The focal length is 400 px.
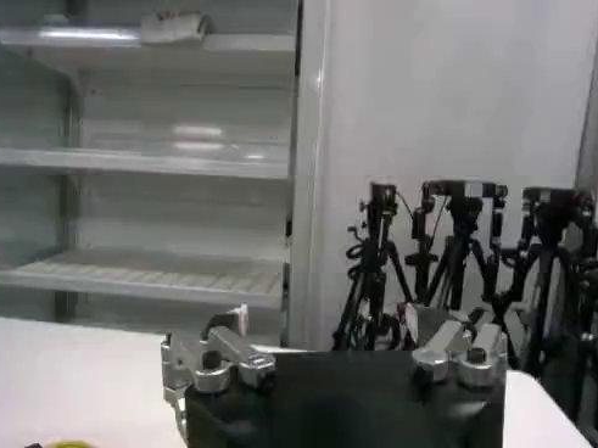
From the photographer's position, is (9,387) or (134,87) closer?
(9,387)

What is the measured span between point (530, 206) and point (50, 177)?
169.2 centimetres

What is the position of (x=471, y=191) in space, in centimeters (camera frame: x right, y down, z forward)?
(52.4, -9.8, 119.5)

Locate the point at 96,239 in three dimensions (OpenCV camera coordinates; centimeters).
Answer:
(-78.1, 6.0, 159.8)

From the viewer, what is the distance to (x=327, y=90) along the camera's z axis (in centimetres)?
157.7

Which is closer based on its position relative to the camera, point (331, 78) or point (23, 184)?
point (23, 184)

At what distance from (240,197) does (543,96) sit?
1228mm

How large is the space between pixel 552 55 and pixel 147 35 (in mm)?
1433

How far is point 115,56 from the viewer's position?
1.273 meters

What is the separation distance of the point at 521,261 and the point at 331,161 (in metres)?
0.778

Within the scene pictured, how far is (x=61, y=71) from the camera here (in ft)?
4.883

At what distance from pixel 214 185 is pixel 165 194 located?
7.74 inches

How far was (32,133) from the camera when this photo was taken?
1.407 metres

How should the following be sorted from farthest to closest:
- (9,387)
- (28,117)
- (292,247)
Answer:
(28,117) > (292,247) > (9,387)

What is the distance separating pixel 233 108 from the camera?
1.506 metres

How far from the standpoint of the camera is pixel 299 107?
0.973 m

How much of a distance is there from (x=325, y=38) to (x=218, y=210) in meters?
0.754

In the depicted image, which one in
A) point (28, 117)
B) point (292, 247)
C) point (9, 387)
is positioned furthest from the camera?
point (28, 117)

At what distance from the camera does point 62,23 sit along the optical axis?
1.506 metres

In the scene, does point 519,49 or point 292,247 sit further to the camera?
point 519,49

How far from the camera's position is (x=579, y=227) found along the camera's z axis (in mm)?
1047

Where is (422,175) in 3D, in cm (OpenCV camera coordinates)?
(49.1, -19.1, 158.8)

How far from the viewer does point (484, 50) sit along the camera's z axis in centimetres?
151.5
